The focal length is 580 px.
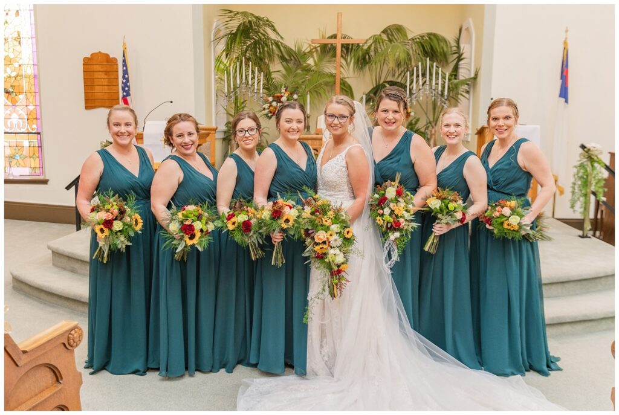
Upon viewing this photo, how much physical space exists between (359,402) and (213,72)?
6.83 m

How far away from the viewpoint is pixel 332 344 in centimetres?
417

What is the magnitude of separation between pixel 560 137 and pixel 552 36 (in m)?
1.43

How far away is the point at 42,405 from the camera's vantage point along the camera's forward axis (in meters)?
2.69

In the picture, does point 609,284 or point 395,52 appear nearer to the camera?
point 609,284

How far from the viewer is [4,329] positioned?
2.51 m

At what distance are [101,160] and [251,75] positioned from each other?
526 cm

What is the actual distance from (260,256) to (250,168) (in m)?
0.65

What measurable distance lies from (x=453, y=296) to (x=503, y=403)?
892 mm

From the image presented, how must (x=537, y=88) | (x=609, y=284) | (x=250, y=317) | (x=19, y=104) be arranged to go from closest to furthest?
(x=250, y=317)
(x=609, y=284)
(x=537, y=88)
(x=19, y=104)

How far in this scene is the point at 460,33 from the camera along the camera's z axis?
32.0 feet

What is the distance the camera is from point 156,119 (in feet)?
28.8

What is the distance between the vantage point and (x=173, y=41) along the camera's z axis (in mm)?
8578

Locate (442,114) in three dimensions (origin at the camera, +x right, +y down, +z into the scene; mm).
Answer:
(991, -692, 4281)

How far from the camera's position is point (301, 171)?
13.5 ft

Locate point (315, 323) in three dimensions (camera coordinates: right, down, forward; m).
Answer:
(0.04, 0.84, 4.17)

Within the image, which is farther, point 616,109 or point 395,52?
point 395,52

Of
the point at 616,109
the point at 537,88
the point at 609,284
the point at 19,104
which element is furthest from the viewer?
the point at 19,104

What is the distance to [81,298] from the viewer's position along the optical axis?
5.72 m

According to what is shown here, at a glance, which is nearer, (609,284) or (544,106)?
(609,284)

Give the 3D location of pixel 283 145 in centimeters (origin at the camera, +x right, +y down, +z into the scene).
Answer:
(-19, -44, 414)

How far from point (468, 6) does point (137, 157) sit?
691cm

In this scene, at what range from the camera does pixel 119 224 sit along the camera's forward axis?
3.93 meters
